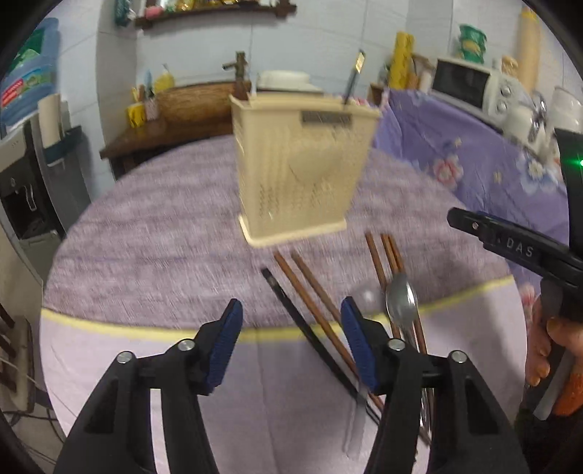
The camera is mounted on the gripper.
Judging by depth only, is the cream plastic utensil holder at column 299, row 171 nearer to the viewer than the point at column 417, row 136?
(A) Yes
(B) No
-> A
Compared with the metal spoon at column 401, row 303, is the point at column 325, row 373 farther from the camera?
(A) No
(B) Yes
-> A
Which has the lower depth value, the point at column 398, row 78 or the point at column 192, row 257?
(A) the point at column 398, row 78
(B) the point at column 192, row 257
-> B
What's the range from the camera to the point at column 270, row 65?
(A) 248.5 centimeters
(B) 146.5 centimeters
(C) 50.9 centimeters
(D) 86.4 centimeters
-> D
